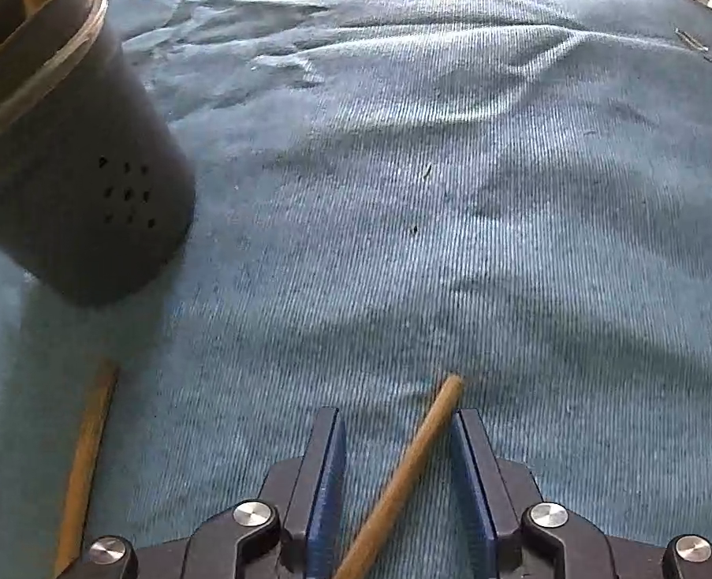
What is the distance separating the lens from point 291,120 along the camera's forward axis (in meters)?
0.186

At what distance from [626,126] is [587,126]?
0.056 ft

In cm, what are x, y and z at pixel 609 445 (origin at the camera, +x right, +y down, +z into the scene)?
(6.9, 4.3, 11.5)

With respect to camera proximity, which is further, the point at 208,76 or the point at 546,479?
the point at 208,76

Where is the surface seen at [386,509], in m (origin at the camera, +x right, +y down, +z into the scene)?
(0.007, 0.057, 0.117)

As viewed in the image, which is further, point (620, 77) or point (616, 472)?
point (620, 77)

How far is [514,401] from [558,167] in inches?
3.34

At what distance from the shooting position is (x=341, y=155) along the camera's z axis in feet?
0.570

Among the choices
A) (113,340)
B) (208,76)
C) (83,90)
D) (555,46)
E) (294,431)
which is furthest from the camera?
(208,76)

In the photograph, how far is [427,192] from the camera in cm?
16.0

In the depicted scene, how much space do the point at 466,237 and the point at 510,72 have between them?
0.280ft

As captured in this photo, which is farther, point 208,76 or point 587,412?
point 208,76

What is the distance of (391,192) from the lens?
163 millimetres

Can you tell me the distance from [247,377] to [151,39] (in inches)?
8.72

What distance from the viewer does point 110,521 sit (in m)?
0.127

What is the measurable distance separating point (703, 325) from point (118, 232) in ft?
0.612

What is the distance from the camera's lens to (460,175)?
16.1 cm

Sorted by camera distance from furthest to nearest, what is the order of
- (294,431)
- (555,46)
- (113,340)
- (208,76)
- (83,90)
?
1. (208,76)
2. (555,46)
3. (113,340)
4. (294,431)
5. (83,90)

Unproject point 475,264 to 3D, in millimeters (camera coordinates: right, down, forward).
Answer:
(36, -8, 145)

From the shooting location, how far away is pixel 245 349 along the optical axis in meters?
0.146

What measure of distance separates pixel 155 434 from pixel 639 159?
7.59 inches

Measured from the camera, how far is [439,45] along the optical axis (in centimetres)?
19.4

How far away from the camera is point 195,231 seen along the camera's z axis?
6.66 inches
